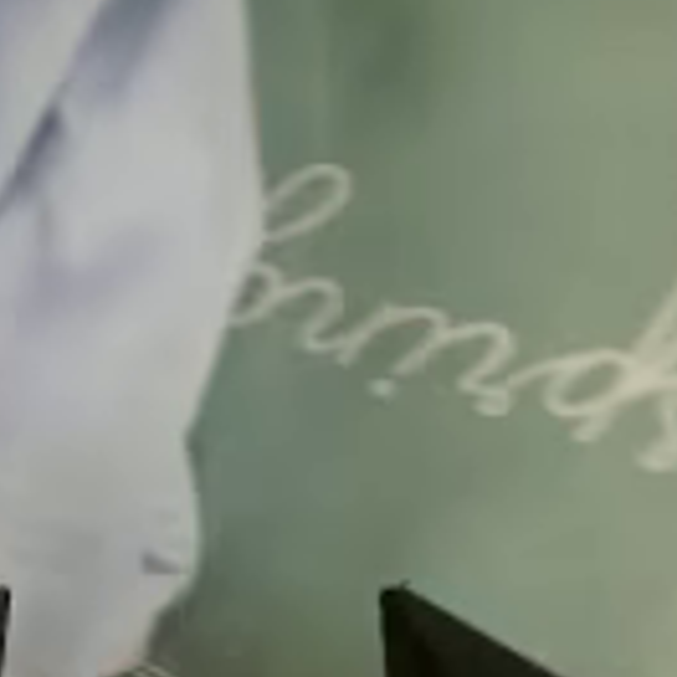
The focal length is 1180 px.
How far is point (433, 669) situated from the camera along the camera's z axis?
0.169 m

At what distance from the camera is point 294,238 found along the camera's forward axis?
0.217 metres

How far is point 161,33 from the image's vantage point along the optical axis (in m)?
0.205

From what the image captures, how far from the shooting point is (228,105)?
0.684ft

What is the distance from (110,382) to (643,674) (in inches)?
4.83

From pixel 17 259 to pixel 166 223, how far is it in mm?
36

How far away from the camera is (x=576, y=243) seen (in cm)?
20.1

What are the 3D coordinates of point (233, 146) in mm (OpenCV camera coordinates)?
(-19, -34, 212)

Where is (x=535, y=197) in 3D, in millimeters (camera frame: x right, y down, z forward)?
(32, -23, 199)

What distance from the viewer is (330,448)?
240 mm

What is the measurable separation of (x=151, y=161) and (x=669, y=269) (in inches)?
3.63

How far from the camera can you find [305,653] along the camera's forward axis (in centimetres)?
27.1

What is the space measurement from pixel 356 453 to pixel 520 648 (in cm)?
5.5

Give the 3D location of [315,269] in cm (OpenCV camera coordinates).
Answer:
(-0.4, -1.3, 21.9)

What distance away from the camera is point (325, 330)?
0.225 metres

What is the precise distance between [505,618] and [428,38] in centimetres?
12.0

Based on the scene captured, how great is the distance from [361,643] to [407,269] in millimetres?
96

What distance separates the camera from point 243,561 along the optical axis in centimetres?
26.3
